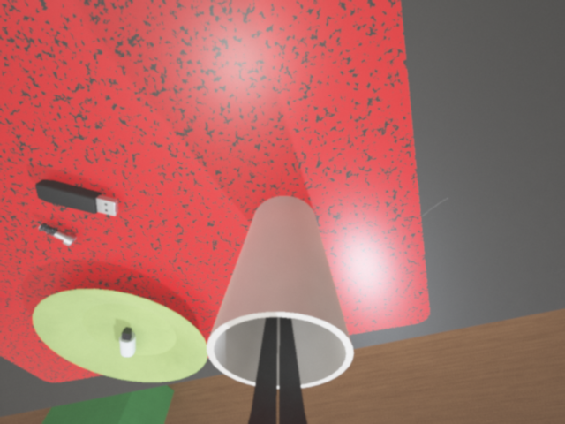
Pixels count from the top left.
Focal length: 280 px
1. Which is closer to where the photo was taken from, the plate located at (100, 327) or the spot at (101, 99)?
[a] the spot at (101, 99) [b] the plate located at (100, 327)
[a] the spot at (101, 99)
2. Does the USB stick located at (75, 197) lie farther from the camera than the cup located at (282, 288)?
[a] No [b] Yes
[b] Yes
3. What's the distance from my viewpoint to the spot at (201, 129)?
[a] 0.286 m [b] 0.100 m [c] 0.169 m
[c] 0.169 m
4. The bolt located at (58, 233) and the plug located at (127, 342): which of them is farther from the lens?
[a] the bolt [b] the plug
[b] the plug
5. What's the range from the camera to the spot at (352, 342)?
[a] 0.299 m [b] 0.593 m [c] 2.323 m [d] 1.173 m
[a] 0.299 m
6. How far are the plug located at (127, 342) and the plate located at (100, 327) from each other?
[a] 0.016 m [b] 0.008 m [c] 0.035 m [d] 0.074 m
[c] 0.035 m
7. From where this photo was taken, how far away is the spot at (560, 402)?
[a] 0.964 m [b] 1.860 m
[b] 1.860 m
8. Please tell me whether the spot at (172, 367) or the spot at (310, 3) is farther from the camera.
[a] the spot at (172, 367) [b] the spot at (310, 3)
[a] the spot at (172, 367)
